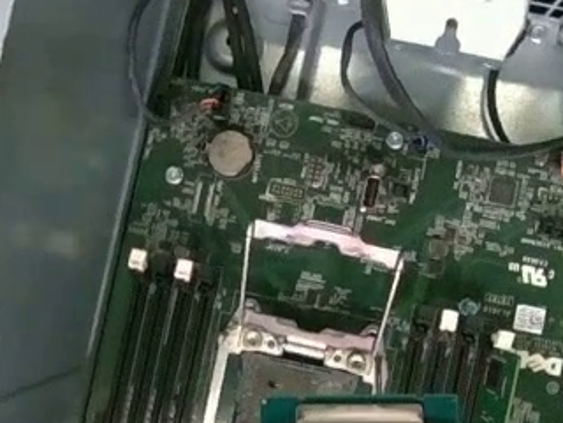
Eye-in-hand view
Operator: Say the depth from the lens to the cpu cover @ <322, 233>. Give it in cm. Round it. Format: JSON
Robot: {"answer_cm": 27}
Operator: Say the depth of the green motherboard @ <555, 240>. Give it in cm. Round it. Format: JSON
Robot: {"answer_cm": 30}
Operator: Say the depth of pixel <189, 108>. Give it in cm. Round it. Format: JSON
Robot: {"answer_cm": 31}
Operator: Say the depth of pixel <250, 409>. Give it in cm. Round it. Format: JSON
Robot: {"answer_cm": 31}
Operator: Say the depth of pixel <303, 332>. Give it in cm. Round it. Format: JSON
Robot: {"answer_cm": 30}
